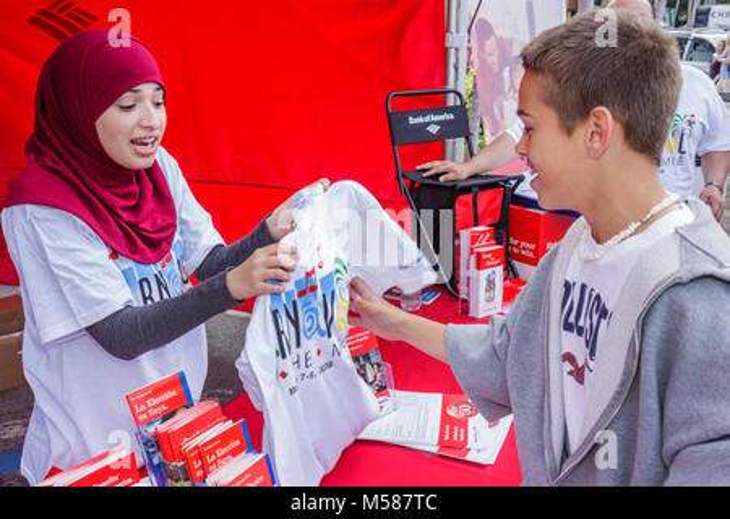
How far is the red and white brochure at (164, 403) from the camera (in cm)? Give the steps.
Edge pixels: (131, 413), (189, 388)
True size: about 9.8 cm
Size in pixels = sqrt((189 - 131)^2 + (413 - 388)^2) = 63 px
Focal length: about 600 px
Distance from the camera = focal length * true size / size in pixels = 600 * 9.8 / 63 = 93.3 cm
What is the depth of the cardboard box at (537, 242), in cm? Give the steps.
Edge pixels: (526, 207), (526, 280)
True size: about 29.8 cm
Size in pixels = 280 - 207 = 73 px
Distance from the camera = focal length * true size / size in pixels = 600 * 29.8 / 73 = 244.9 cm
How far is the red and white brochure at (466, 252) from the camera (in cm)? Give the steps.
Edge pixels: (468, 228), (466, 299)
True size: about 24.0 cm
Size in pixels = sqrt((468 - 466)^2 + (299 - 228)^2) = 71 px
Distance from the camera = focal length * true size / size in pixels = 600 * 24.0 / 71 = 202.8 cm
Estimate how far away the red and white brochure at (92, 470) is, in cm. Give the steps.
Edge pixels: (40, 483), (139, 482)
True size: about 13.3 cm
Size in pixels = sqrt((139 - 40)^2 + (483 - 482)^2) = 99 px
Distance from the camera = focal length * true size / size in pixels = 600 * 13.3 / 99 = 80.6 cm
